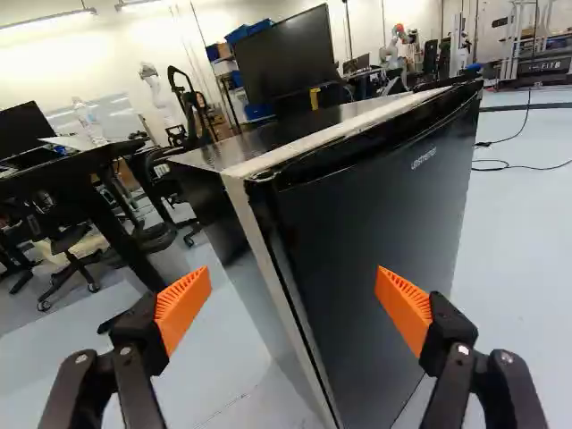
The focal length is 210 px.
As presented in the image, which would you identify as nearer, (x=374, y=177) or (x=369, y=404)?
(x=374, y=177)

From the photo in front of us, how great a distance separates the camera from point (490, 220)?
3.867 feet

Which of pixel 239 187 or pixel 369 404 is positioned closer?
pixel 239 187

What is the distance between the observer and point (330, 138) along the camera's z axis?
207mm

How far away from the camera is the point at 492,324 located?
0.70m

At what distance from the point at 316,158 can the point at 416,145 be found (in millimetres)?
154

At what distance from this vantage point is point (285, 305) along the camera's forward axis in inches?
10.22

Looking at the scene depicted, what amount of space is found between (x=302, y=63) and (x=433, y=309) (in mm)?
3273

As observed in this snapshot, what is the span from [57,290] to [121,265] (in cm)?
119.4

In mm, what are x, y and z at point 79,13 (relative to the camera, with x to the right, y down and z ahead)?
(-3226, -3187, 2926)

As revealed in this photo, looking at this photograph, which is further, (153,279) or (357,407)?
(153,279)

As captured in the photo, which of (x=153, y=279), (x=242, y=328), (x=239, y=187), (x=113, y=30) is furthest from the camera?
(x=113, y=30)

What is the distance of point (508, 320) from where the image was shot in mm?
699

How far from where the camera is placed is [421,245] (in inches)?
13.90

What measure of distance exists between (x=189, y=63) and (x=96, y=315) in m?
4.49

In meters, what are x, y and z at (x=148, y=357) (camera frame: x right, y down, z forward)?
(-0.075, 0.068, 0.108)

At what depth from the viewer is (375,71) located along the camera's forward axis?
18.359ft

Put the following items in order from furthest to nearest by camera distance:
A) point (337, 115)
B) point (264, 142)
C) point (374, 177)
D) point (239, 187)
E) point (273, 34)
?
point (273, 34), point (337, 115), point (264, 142), point (374, 177), point (239, 187)

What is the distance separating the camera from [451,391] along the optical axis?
0.09m

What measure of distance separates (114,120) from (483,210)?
5021 millimetres

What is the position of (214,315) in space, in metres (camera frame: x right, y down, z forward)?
(-0.394, 0.436, 1.037)

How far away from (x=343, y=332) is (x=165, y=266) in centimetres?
124.1

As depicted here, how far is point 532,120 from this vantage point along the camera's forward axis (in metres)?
2.55
